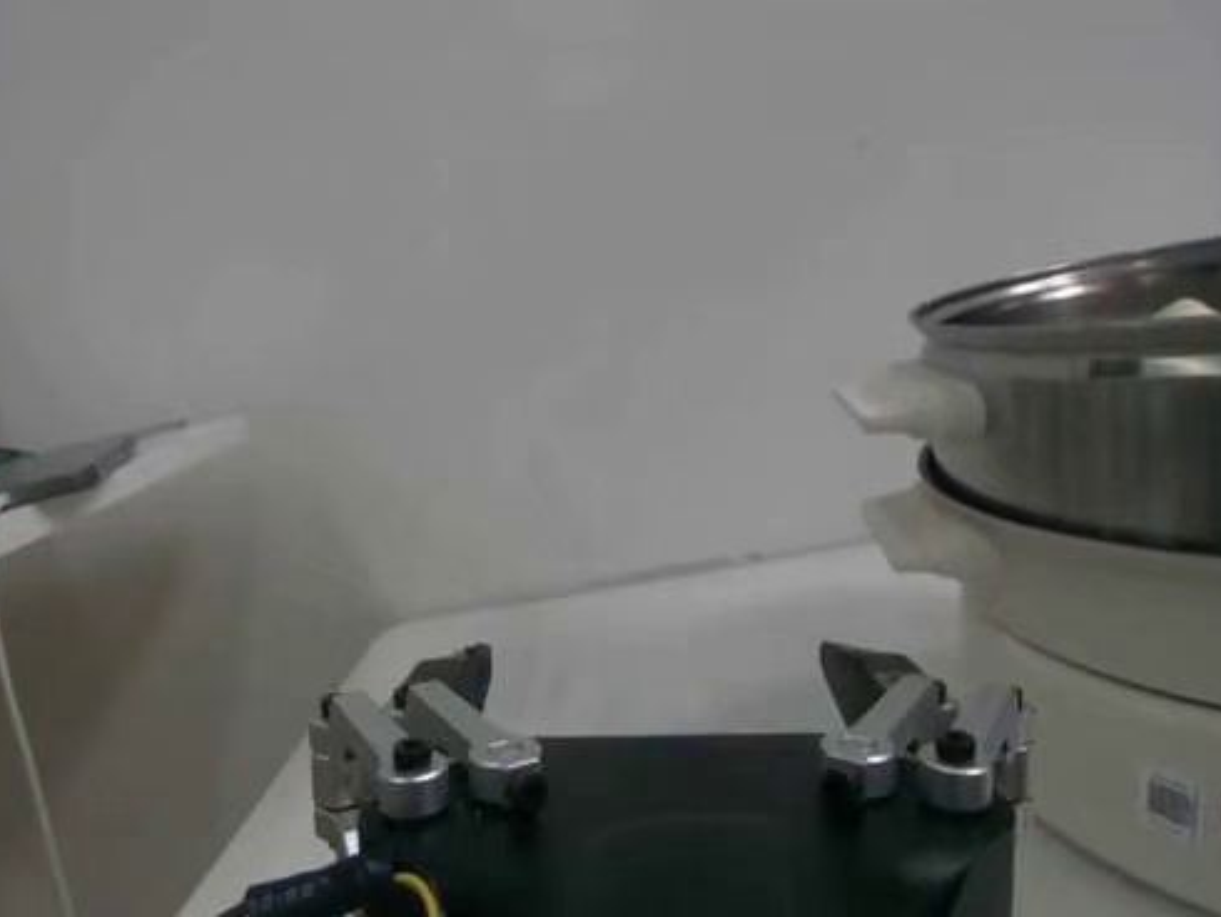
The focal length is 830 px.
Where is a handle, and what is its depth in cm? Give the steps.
Location: (915, 402)
Opposite edges: (840, 401), (983, 401)
Apparent span = 983 - 840 = 143 px
Physical span ≈ 5.5 cm
Distance from the camera = focal length × physical span / apparent span = 830 × 5.5 / 143 = 31.9 cm
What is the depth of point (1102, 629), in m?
0.28
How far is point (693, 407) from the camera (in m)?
0.69
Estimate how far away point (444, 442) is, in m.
0.70
